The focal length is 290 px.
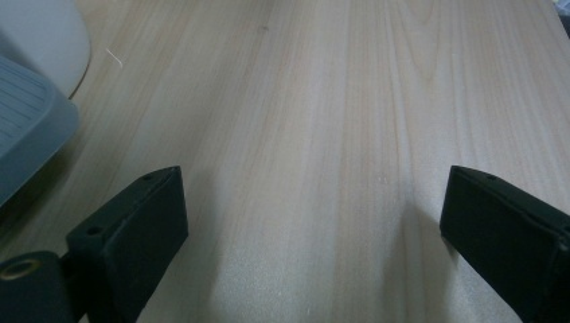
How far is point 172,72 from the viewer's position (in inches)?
5.25

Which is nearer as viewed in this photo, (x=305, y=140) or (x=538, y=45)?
(x=305, y=140)

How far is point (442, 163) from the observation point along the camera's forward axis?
11.3 cm

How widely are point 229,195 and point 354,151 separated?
2.01 inches

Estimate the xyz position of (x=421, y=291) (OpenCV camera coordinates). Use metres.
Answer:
(0.043, 0.041, 0.092)

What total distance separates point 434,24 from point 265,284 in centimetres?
15.0

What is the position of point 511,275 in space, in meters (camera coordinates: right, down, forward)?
(0.049, 0.025, 0.063)

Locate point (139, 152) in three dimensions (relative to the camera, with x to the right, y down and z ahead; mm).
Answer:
(-57, -4, 114)

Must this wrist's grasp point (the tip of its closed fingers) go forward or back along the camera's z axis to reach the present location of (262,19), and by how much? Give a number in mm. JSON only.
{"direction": "forward", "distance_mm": 37}

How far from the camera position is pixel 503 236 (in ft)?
0.211

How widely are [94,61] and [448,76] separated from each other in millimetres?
165

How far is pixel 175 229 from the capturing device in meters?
0.081

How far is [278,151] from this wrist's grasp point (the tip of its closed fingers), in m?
0.017

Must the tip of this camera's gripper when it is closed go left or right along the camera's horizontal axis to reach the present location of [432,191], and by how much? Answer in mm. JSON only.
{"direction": "right", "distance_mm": 45}

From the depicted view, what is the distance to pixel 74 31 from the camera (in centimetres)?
11.9

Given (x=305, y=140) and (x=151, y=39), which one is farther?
(x=151, y=39)

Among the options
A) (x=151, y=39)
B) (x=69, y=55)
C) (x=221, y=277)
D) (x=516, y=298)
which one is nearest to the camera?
(x=516, y=298)

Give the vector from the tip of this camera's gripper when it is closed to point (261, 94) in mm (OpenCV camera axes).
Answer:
(-20, -37, 14)

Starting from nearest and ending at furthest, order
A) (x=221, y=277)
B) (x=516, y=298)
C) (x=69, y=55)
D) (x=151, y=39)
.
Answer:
1. (x=516, y=298)
2. (x=221, y=277)
3. (x=69, y=55)
4. (x=151, y=39)

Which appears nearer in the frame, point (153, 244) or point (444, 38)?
point (153, 244)

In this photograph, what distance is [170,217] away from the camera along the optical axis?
0.078 metres

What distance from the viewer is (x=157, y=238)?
72 mm

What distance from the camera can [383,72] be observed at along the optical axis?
135 millimetres

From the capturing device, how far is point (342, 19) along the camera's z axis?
0.152 m

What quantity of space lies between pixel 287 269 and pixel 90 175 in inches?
3.18

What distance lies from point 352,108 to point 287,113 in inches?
1.12

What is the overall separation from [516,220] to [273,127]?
0.275ft
